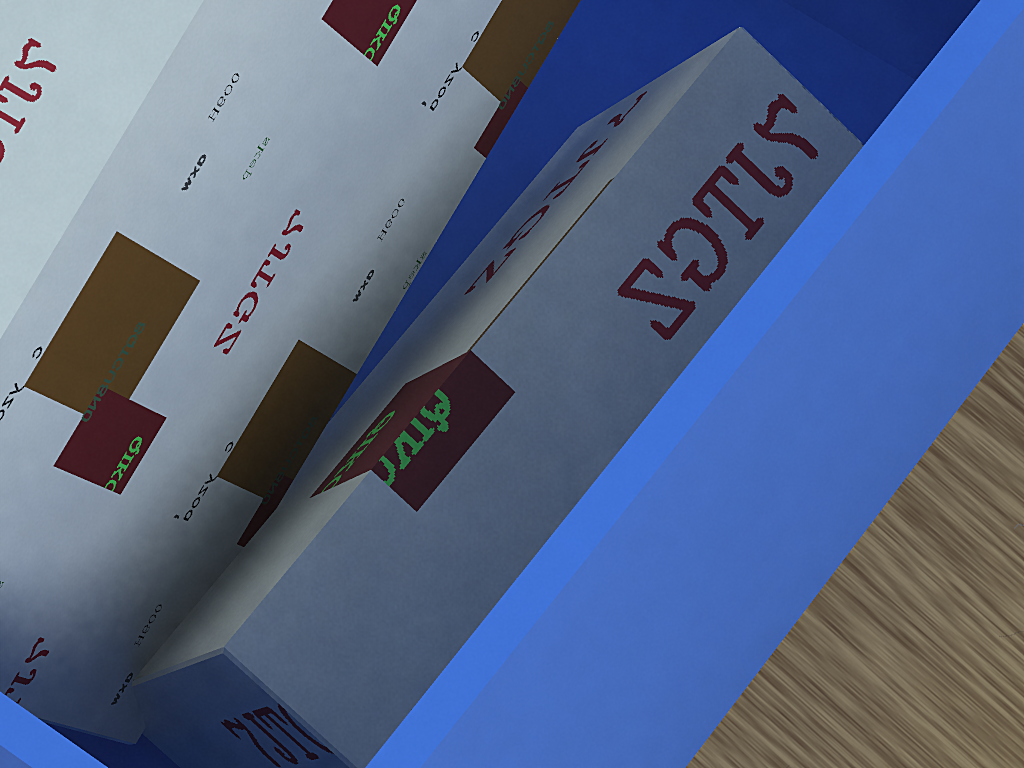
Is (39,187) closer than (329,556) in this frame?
Yes

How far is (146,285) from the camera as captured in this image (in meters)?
0.689

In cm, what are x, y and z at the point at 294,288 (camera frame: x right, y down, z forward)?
(-4.3, -1.9, 74.5)

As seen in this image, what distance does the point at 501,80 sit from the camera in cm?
78.0

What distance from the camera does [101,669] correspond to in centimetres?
75.7

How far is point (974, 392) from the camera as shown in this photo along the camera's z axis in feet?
2.784

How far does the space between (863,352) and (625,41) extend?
17.5cm

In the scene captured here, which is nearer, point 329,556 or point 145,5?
point 145,5

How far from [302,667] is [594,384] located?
0.084 m

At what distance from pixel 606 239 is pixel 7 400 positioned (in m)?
0.145

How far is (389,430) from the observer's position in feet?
2.460

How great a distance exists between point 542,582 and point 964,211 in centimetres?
14.8

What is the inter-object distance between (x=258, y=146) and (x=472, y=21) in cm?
7.2

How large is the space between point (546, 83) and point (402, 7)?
16.4cm

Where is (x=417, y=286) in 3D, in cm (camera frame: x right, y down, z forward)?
(-2.1, -2.2, 85.9)

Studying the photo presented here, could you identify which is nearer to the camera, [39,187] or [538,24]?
[39,187]

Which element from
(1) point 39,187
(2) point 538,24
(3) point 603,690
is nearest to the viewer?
(1) point 39,187

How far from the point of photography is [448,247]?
2.835 ft

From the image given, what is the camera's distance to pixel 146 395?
0.712m

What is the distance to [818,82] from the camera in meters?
0.883

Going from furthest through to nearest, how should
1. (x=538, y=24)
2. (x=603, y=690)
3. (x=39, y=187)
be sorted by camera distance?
(x=538, y=24)
(x=603, y=690)
(x=39, y=187)

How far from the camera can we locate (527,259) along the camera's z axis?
2.534 ft

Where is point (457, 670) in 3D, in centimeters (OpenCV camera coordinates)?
(-0.9, 4.8, 63.4)
